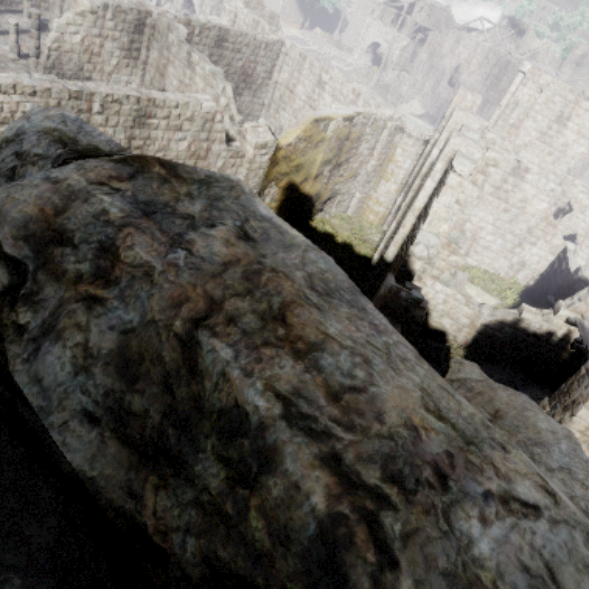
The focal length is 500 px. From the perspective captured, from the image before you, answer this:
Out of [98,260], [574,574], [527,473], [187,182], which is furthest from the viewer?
[187,182]

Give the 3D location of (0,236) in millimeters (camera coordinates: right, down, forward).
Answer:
(-1180, -225, 2023)

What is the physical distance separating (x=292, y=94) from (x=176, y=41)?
32.2 feet

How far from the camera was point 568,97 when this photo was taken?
2979cm

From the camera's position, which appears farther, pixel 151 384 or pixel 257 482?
pixel 151 384

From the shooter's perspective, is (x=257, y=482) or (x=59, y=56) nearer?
(x=257, y=482)

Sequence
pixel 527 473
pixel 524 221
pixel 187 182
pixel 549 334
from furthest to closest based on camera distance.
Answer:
pixel 524 221, pixel 549 334, pixel 187 182, pixel 527 473

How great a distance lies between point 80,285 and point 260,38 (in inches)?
1307

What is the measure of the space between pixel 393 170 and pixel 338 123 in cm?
596

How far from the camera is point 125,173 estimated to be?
2.13 m

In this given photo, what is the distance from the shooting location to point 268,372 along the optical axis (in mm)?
1467

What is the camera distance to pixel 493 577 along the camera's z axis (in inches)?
47.0

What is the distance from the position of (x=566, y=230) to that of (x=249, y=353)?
37286mm

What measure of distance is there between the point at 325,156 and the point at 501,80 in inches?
1834

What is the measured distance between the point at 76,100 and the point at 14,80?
5.88 feet

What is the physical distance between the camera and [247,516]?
4.30ft

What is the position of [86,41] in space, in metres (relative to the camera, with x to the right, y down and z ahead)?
(-10.04, -12.11, 24.95)

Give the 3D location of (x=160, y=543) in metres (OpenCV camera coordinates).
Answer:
(-0.40, 0.75, 1.45)

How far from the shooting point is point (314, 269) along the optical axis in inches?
72.1

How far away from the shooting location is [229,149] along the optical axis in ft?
71.5

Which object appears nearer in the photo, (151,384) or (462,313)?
(151,384)

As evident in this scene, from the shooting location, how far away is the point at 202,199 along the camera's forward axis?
2075 millimetres

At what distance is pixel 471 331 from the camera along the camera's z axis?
2285 cm
